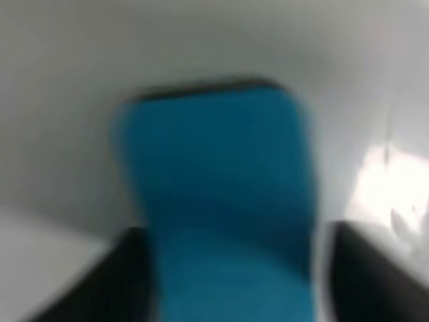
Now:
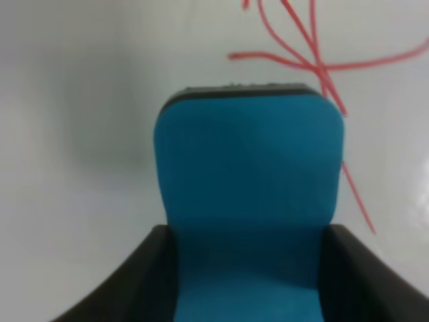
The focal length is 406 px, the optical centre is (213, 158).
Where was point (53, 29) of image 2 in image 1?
out of view
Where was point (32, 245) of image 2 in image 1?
out of view
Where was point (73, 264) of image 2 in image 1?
out of view
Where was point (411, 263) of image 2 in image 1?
out of view
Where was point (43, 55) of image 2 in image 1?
out of view
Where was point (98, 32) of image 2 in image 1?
out of view
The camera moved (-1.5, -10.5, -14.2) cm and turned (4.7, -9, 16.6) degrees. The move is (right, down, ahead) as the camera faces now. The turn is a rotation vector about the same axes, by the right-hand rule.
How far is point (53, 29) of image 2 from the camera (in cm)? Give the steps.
In image 1: out of view, so can't triangulate
Estimated depth ≈ 15.8 cm
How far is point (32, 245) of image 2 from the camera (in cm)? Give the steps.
In image 1: out of view, so can't triangulate
Estimated depth ≈ 18.9 cm
